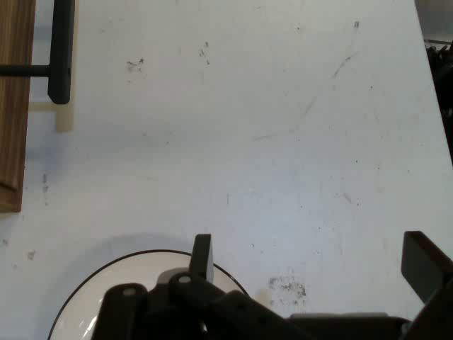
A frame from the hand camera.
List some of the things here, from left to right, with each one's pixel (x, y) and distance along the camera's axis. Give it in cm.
- wooden drawer cabinet: [17, 17], 40.1 cm
- white plate: [76, 319], 36.9 cm

